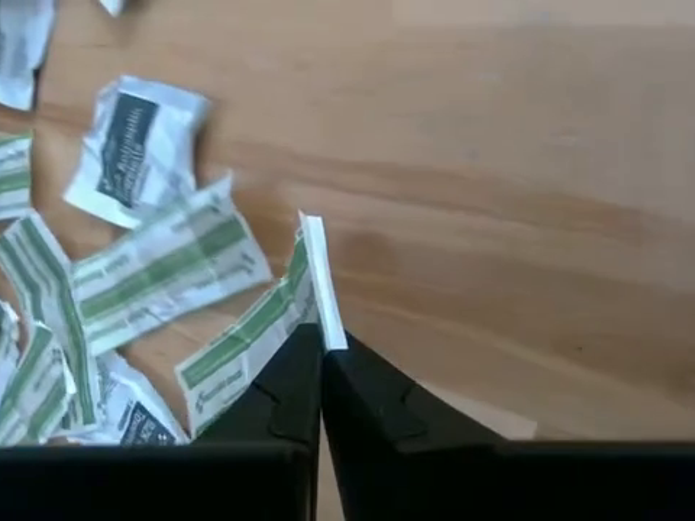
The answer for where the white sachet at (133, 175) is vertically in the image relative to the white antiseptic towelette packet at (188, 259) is up.
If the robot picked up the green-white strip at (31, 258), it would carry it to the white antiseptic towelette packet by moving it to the right in the frame.
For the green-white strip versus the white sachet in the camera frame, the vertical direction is down.
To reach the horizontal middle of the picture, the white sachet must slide right.
